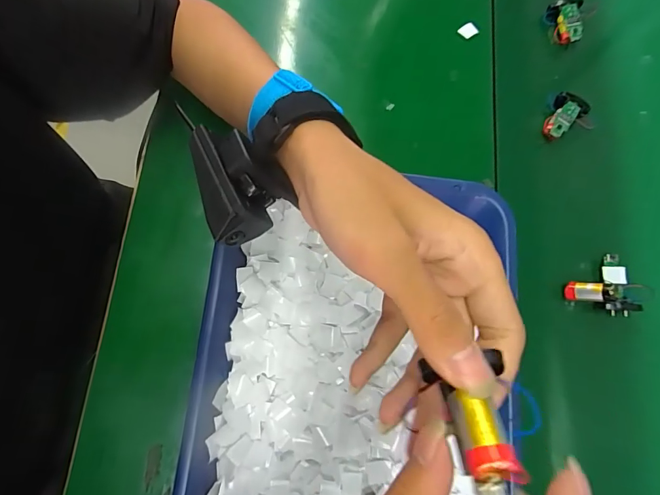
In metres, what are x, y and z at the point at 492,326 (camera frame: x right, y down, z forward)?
(0.069, 0.034, 0.178)

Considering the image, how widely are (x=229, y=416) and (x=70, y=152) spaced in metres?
0.235

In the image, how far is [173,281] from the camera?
13.96 inches

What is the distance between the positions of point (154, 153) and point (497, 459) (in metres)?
0.336

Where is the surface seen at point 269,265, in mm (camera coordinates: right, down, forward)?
(-53, 16, 341)

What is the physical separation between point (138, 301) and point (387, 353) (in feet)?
0.816

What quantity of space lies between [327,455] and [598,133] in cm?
40.8

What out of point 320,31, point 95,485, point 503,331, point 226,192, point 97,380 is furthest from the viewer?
point 320,31

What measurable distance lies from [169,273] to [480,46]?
1.315 feet

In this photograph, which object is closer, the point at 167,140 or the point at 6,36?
the point at 6,36

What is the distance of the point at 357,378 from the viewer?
201mm

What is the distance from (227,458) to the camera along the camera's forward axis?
0.995 feet

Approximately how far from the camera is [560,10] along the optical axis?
1.483ft

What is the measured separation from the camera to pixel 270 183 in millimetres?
215

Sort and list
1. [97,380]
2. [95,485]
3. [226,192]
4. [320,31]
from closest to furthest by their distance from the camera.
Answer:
[226,192] < [95,485] < [97,380] < [320,31]

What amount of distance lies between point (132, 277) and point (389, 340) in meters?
0.257

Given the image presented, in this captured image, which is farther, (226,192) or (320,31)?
(320,31)

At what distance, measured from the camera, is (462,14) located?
445 mm

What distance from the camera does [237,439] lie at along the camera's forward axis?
302mm

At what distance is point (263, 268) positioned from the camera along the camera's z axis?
13.33 inches

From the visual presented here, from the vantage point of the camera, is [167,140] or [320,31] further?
[320,31]

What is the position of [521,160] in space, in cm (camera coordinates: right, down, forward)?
(20.2, -9.3, 44.2)

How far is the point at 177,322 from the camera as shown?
350 millimetres
